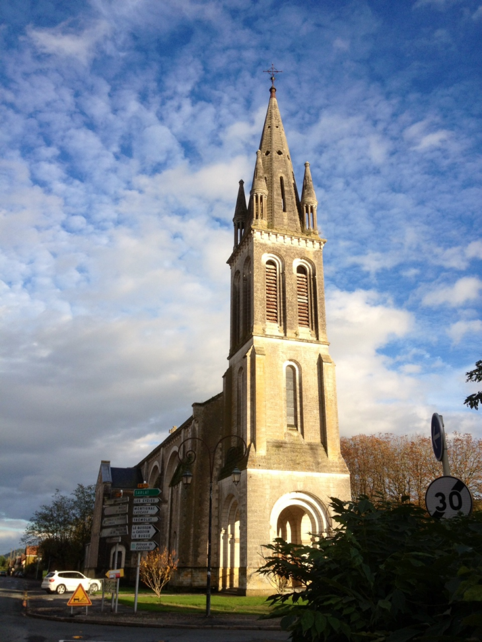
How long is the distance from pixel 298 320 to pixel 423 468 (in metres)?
18.4

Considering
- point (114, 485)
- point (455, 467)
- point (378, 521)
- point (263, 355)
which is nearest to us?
point (378, 521)

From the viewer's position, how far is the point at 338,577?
357 cm

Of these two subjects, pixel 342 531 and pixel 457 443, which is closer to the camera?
pixel 342 531

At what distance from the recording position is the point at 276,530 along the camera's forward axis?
26.0 m

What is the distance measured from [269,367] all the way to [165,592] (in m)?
14.0

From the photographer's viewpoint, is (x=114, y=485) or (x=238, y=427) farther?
(x=114, y=485)

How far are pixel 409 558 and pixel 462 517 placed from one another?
72cm

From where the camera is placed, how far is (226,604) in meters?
20.6

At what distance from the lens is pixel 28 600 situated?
26453mm

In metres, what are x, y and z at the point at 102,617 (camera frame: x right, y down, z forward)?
(-4.37, 9.33, 16.92)

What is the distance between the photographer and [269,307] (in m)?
31.5

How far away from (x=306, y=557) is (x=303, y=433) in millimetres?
25412

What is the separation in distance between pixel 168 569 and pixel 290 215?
72.6ft

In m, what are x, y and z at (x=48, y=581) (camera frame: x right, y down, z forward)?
(-11.29, 15.29, 31.53)

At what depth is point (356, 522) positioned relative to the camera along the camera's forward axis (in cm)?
402

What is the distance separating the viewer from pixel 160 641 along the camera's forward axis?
451 inches

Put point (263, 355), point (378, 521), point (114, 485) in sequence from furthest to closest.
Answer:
point (114, 485)
point (263, 355)
point (378, 521)

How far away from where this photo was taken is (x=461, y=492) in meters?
6.36

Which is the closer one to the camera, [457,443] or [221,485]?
[221,485]

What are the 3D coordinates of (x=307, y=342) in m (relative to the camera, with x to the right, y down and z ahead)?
(3.81, 1.21, 30.89)

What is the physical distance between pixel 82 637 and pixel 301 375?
19567 mm

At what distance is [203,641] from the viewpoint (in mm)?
11547
